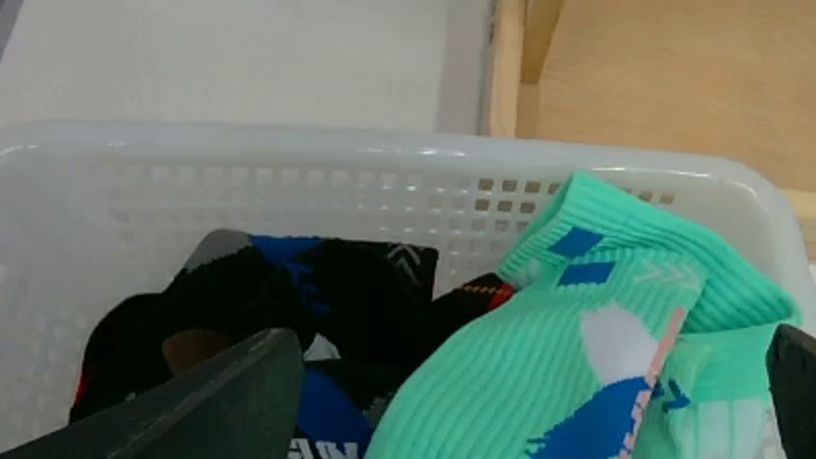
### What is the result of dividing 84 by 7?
Dividing 84 by 7 gives 12.

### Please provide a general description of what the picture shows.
The picture shows a gripper positioned over a white plastic basket that holds dark and mint-green patterned socks.

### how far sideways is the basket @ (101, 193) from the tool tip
left: 6.9 inches

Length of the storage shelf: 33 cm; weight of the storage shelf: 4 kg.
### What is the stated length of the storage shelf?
33 cm

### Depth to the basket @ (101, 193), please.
12.8 inches

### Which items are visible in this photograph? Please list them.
Black and green patterned socks, a white plastic basket, a light wooden object and dark gripper fingers are visible.

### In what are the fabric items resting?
A white plastic basket

